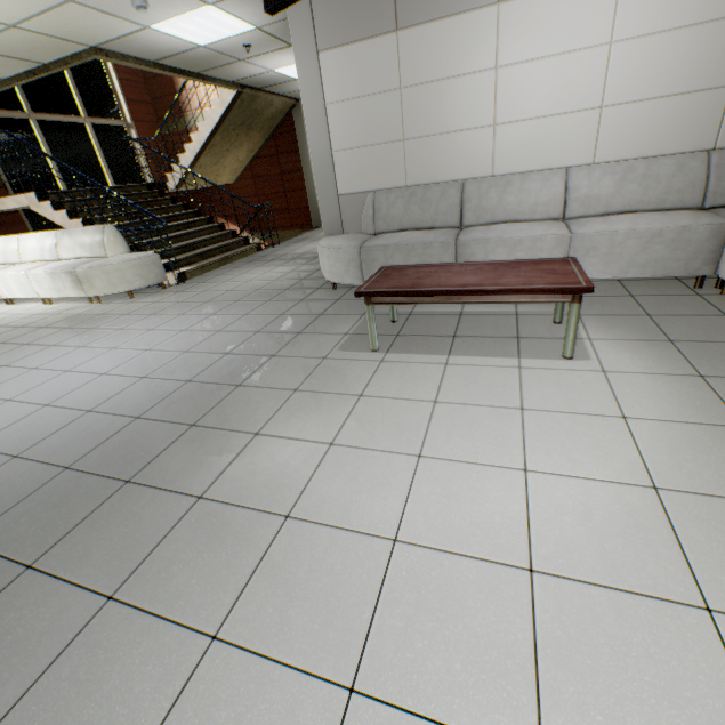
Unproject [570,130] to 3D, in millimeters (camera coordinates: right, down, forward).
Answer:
(2147, -2397, 3771)

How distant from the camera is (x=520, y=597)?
4.03 feet

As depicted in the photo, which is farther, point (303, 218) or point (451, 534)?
point (303, 218)

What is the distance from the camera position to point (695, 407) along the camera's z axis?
1.95 m

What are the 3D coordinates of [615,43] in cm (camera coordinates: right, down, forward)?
(235, -295, 338)

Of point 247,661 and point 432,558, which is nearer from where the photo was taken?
point 247,661

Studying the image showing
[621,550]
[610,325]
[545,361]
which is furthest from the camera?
[610,325]

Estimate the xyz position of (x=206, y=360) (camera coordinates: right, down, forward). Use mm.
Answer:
(-1423, -21, 3322)

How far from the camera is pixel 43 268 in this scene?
5.88 metres

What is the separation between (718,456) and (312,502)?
73.0 inches

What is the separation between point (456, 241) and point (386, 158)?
154 cm

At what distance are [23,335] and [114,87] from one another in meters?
9.58

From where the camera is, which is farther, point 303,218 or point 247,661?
point 303,218

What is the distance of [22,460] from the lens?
229 cm

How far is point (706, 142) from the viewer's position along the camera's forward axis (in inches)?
137

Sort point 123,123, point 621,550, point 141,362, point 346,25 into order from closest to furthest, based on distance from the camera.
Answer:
1. point 621,550
2. point 141,362
3. point 346,25
4. point 123,123

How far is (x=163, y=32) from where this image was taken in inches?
191

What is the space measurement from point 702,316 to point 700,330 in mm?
295

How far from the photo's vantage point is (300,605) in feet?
4.25

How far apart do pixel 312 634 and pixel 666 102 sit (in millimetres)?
5052

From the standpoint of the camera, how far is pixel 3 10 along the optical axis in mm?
3832

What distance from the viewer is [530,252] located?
3619 millimetres

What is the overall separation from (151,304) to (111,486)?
13.7 ft
